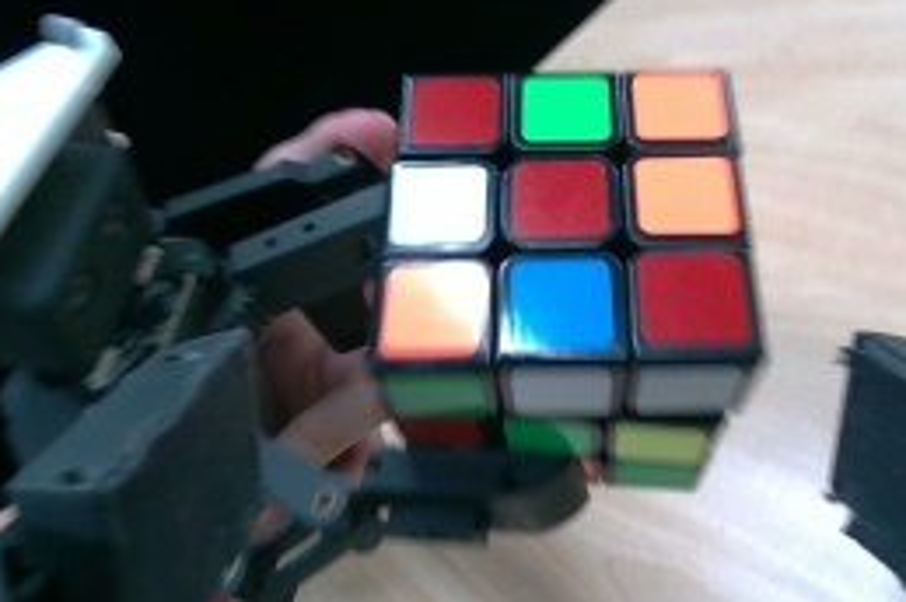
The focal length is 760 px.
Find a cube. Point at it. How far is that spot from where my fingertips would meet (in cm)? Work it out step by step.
Where the fingertips would meet: at (544, 369), depth ≈ 11.2 cm
Cube: at (568, 239), depth ≈ 11.4 cm
Forward = object depth − fingertip depth = 11.4 − 11.2 = 0.2 cm
Right of the fingertips ≈ 0.4 cm
Down from the fingertips ≈ -1.9 cm
Total distance = √(forward² + right² + down²) = √(0.2² + 0.4² + (-1.9)²) = 2.0 cm
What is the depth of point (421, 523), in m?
0.142
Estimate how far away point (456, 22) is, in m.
1.072
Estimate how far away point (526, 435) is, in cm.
13.1
